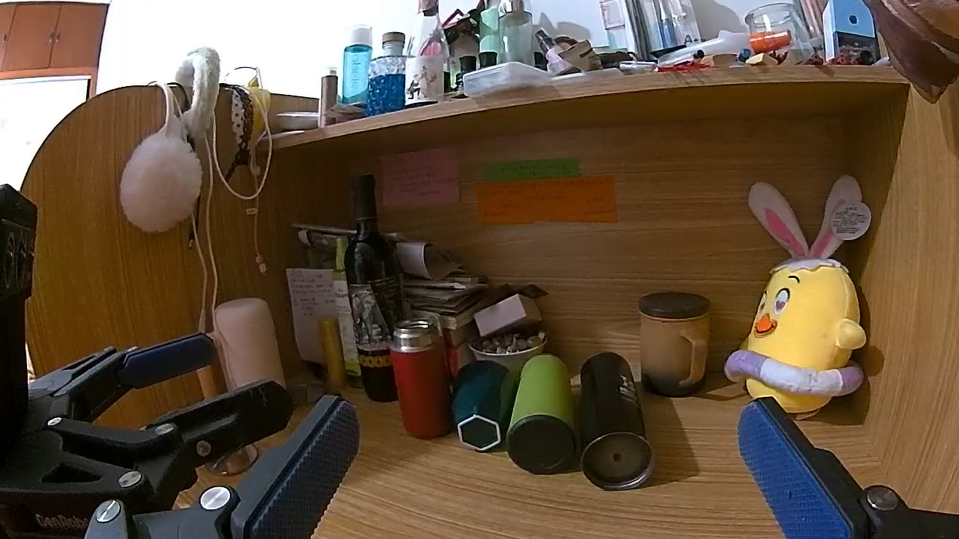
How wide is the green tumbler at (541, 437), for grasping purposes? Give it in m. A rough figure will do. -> 0.06 m
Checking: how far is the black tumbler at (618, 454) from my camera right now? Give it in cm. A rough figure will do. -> 37 cm
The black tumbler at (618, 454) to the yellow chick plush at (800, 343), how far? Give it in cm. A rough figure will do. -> 22 cm
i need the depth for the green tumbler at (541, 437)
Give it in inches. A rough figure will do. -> 15 in
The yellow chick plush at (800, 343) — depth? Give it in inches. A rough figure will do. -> 16 in
